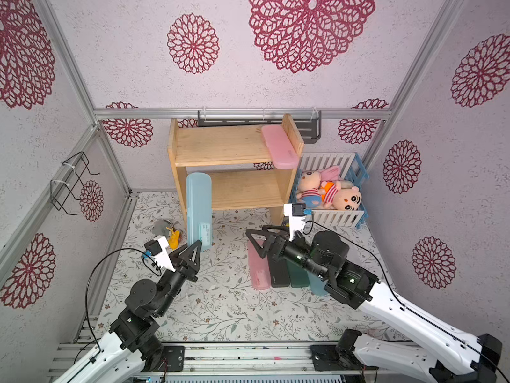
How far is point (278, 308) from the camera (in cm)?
86.0
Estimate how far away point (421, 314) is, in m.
0.442
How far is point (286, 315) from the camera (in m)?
0.847
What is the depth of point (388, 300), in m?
0.465
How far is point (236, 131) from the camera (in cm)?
83.2
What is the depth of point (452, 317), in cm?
72.4
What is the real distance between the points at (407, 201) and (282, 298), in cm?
60.5
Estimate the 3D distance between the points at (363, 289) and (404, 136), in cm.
74.4
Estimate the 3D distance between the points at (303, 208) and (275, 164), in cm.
20.1
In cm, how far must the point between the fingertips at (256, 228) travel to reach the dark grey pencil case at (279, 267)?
37.2
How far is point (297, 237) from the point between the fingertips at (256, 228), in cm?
10.9
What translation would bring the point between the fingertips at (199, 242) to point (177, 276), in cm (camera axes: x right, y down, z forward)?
-4.6, 7.6, -6.7
